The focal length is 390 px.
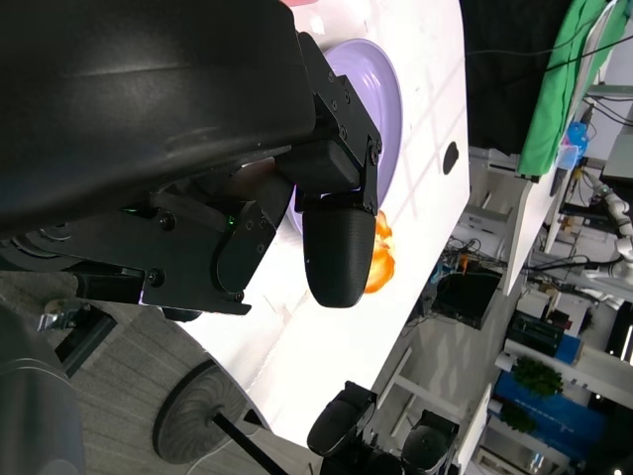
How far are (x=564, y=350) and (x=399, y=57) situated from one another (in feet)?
15.873

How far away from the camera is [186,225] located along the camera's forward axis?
9.3 cm

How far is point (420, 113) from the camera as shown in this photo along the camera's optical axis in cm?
54.7

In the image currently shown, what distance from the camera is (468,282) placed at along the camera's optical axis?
2.496m

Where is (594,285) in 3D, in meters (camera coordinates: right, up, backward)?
(1.471, -0.252, -2.032)

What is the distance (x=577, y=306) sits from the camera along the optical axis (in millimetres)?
4294

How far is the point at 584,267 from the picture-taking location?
2045mm

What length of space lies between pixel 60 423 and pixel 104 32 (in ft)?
1.353

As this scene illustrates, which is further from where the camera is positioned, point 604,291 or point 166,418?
point 604,291

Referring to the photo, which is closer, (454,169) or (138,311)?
(454,169)

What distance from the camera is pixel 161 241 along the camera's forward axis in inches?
3.41

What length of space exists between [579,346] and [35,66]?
17.069 feet

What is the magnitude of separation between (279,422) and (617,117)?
4.821ft

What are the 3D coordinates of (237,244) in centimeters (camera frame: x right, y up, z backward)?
(-2.1, -0.2, -10.6)

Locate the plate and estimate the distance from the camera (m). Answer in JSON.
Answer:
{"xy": [387, 104], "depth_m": 0.432}

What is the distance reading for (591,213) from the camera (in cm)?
217.4

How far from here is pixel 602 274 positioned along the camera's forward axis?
1.962 meters

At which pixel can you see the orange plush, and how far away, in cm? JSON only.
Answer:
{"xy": [381, 253], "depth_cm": 48.6}

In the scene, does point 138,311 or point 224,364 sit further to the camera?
point 138,311
